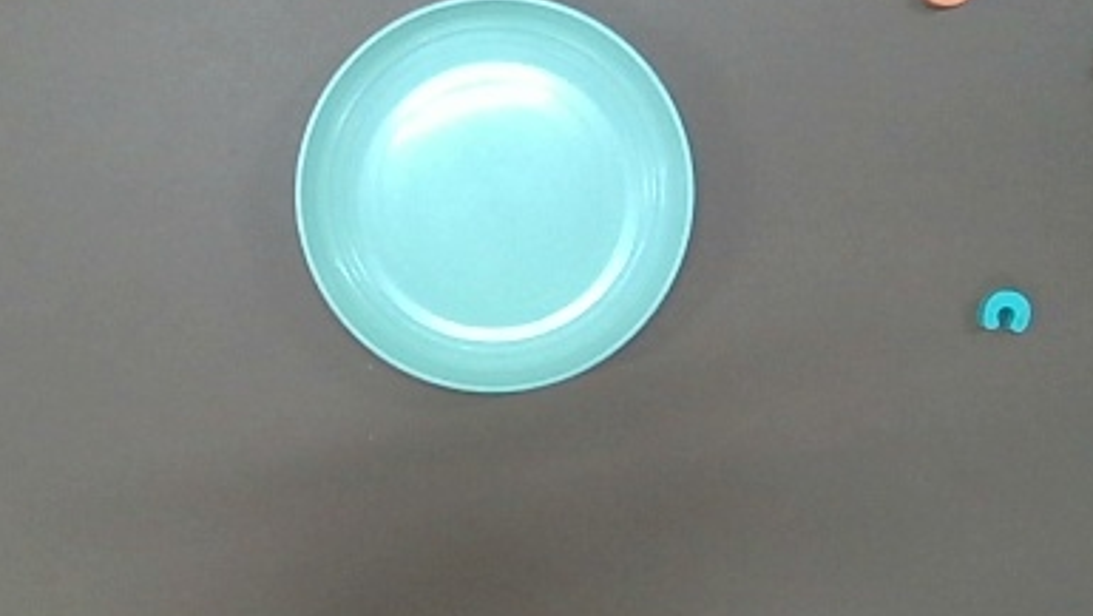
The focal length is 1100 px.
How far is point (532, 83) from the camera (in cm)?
55.6
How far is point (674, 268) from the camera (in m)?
0.547
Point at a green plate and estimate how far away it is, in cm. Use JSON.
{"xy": [495, 191], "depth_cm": 56.3}
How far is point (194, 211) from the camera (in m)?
0.571
